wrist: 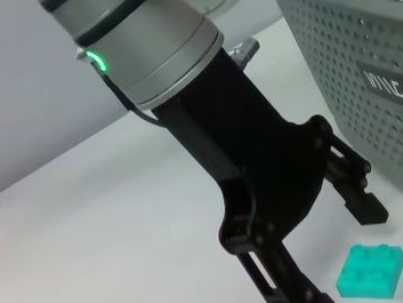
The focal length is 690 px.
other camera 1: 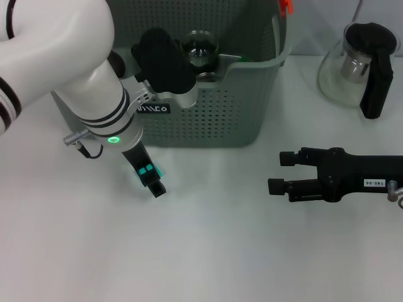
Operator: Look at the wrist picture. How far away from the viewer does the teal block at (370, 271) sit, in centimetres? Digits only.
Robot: 38.2
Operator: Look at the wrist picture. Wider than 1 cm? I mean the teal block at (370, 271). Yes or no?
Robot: Yes.
